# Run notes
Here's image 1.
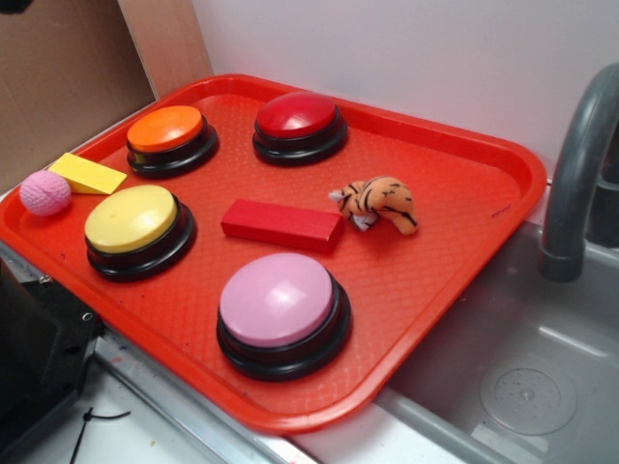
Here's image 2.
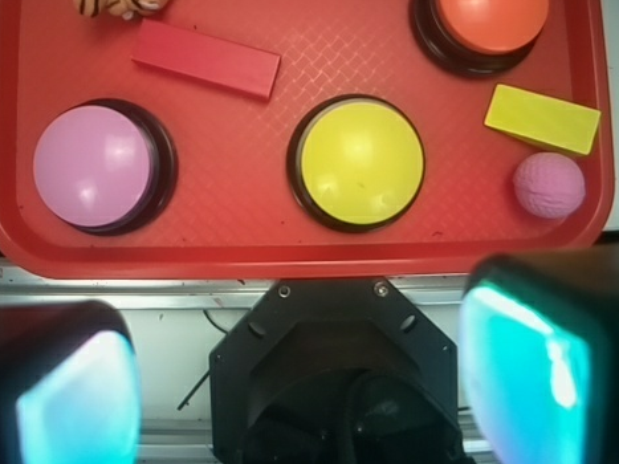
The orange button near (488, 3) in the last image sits 255 mm from the camera.
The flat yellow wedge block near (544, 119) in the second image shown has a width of 31 mm.
